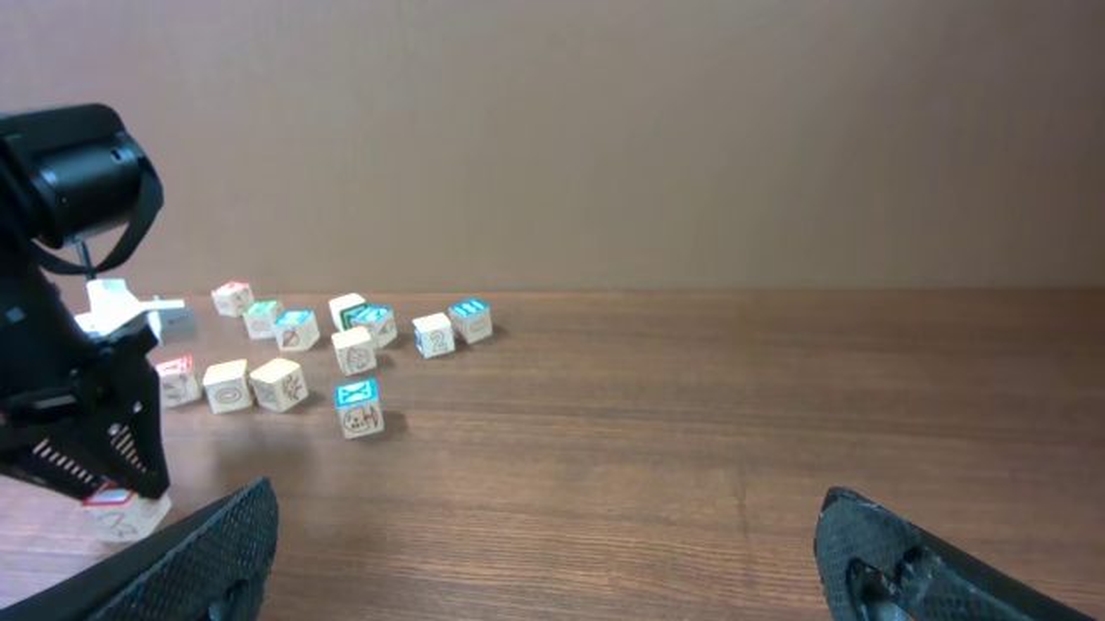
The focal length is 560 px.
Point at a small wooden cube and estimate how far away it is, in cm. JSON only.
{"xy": [278, 382], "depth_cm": 44.7}
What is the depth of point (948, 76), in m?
0.512
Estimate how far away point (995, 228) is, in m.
0.566
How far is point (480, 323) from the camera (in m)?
0.545
